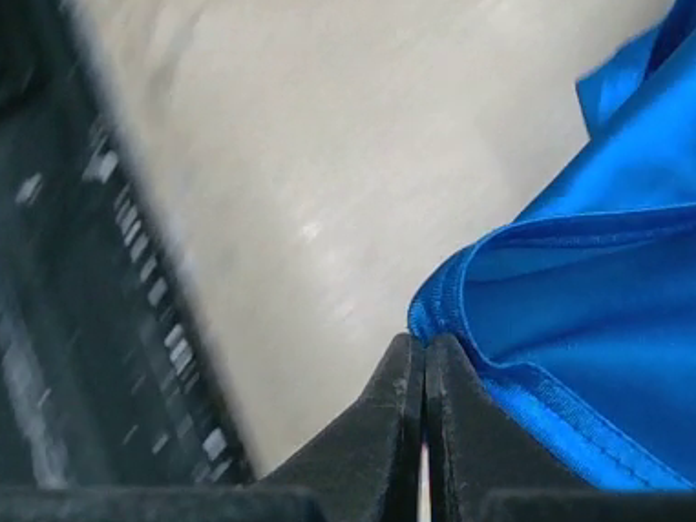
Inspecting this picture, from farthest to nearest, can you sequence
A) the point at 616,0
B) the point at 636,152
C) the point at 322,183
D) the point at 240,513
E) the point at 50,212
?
the point at 50,212 > the point at 322,183 > the point at 616,0 > the point at 636,152 > the point at 240,513

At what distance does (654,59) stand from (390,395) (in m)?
0.160

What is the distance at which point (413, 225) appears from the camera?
0.257 m

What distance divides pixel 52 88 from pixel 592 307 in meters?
0.230

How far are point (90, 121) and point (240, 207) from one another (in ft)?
0.236

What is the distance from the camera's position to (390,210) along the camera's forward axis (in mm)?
261

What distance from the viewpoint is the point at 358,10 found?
27.3 cm

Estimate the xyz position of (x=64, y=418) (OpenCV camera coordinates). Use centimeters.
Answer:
(-10.0, 5.6, 29.4)

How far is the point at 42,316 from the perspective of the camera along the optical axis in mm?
303

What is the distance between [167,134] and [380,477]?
237 mm

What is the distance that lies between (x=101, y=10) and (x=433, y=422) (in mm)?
266

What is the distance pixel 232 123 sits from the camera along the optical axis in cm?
28.7

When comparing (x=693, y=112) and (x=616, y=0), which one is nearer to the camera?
(x=693, y=112)

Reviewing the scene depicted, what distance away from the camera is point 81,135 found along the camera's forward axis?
308mm

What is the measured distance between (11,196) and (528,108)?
197 mm

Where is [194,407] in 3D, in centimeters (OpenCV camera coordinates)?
(-5.2, 5.0, 27.8)

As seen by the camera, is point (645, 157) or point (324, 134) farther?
point (324, 134)

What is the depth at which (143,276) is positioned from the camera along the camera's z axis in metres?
0.292

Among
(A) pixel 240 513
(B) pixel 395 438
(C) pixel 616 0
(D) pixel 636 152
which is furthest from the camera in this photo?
(C) pixel 616 0

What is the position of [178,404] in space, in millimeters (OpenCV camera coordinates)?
(-58, 49, 280)

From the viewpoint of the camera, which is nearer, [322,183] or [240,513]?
[240,513]

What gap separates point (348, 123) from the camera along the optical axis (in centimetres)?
27.0

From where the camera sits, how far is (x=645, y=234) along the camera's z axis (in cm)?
17.4
